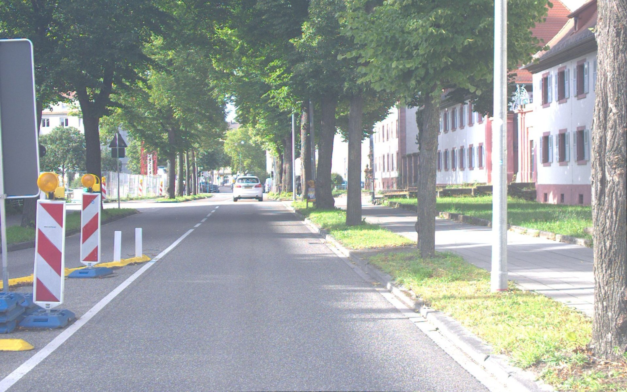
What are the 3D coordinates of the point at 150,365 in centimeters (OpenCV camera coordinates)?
(-130, 139, 902)

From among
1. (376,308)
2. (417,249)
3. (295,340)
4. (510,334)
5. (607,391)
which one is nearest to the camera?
(607,391)

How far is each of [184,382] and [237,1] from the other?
3223 centimetres

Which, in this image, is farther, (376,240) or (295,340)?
(376,240)

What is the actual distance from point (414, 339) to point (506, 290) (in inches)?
116

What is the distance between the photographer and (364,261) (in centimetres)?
1967

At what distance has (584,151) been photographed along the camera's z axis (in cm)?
5187

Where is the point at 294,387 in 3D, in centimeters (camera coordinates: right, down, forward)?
(-12, 139, 800)

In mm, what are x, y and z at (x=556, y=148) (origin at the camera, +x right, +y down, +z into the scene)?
(12562, -2217, 57327)

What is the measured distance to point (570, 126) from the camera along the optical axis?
54334mm

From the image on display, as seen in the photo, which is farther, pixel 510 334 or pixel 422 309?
pixel 422 309

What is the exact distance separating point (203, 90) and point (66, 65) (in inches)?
1803

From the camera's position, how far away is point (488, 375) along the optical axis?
8529 millimetres

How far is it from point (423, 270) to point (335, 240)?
32.3 ft

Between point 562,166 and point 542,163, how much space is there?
5754 mm

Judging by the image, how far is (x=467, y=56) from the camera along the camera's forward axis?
17029mm

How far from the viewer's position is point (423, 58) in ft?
55.2

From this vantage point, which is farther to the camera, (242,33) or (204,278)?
(242,33)

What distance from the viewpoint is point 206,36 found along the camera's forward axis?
151 feet

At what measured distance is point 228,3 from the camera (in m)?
43.8

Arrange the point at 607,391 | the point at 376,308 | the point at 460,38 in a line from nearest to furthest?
the point at 607,391
the point at 376,308
the point at 460,38

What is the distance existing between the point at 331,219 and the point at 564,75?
26.3 metres

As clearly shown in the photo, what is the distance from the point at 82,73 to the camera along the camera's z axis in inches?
1087
